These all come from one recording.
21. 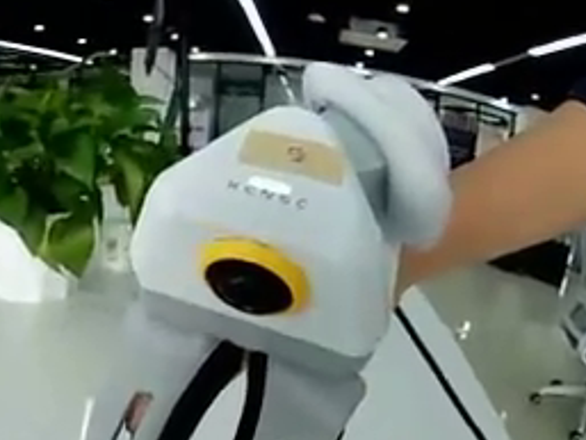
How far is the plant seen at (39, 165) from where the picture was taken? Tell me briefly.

Along the camera's viewing axis, the plant seen at (39, 165) is 49 centimetres out.

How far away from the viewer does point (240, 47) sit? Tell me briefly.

Measured from the camera, point (240, 47) is 589 centimetres away.

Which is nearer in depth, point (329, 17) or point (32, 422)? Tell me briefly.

Out of point (329, 17) and point (32, 422), closest to the camera is point (32, 422).

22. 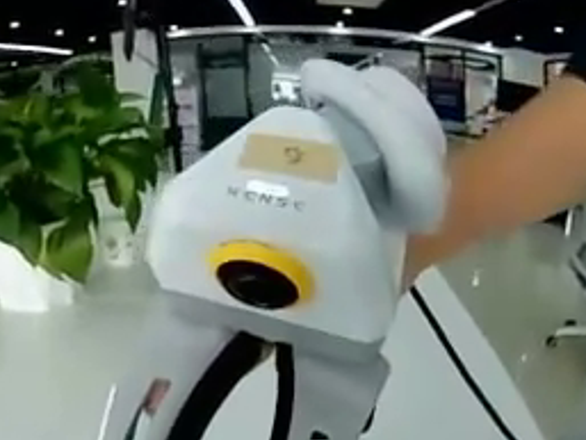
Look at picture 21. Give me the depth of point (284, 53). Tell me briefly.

In camera coordinates, point (284, 53) has a depth of 597 centimetres.

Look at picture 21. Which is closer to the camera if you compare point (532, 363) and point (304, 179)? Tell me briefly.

Between point (532, 363) and point (304, 179), the one closer to the camera is point (304, 179).

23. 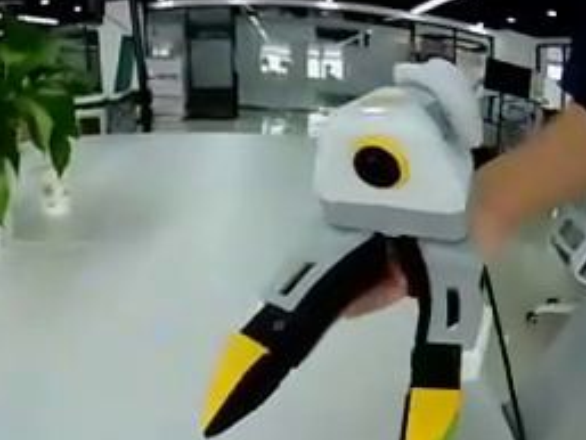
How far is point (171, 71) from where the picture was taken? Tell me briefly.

Looking through the camera, point (171, 71) is about 593 centimetres away.

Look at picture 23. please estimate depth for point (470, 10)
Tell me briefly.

The camera sees point (470, 10) at a depth of 570 centimetres.

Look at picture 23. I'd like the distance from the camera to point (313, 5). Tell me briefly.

Along the camera's viewing axis, point (313, 5) is 578 centimetres out.

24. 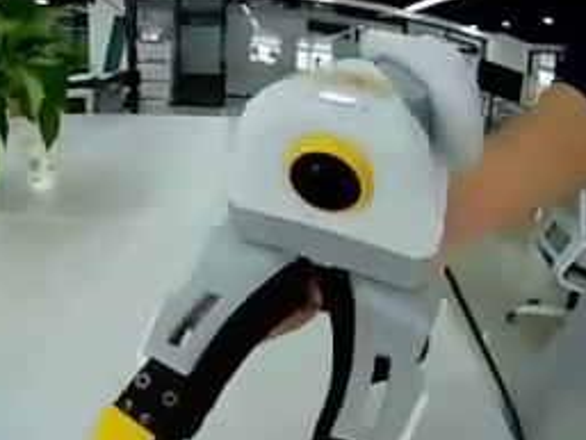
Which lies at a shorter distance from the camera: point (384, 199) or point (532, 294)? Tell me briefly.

Of point (384, 199) and point (532, 294), the one in front from the camera's view is point (384, 199).

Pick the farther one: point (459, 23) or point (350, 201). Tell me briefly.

Comparing point (350, 201) and point (459, 23), the more distant object is point (459, 23).

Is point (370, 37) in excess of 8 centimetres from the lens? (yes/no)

yes

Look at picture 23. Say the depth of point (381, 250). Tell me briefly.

Point (381, 250) has a depth from the camera of 25 centimetres.

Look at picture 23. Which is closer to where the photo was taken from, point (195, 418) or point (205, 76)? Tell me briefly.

The nearer to the camera, of point (195, 418) and point (205, 76), is point (195, 418).

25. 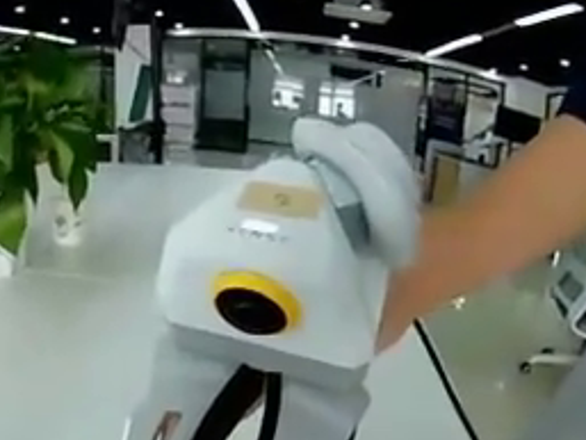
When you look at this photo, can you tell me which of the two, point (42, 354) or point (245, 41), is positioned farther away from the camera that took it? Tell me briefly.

From the camera's viewpoint, the farther of point (42, 354) and point (245, 41) is point (245, 41).

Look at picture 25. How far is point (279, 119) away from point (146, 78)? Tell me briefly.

The vector from point (279, 119) to point (146, 78) has a length of 442 centimetres.

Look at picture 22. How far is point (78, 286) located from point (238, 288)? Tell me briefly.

The estimated distance from point (238, 288) to point (78, 286) is 60 centimetres.

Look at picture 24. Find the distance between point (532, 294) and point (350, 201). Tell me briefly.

The segment joining point (532, 294) and point (350, 201) has a length of 310 centimetres.

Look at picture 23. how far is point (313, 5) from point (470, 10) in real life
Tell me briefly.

The distance of point (470, 10) from point (313, 5) is about 210 centimetres.

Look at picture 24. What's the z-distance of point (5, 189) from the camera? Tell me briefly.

Relative to the camera, point (5, 189) sits at a depth of 69 centimetres.

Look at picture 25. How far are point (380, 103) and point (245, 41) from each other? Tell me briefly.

The Euclidean distance from point (380, 103) to point (245, 41) measures 184 centimetres.

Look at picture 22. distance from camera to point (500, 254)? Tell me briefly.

Along the camera's viewing axis, point (500, 254) is 382 centimetres out.

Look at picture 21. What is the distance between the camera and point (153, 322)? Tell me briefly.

The camera sees point (153, 322) at a depth of 15 centimetres.

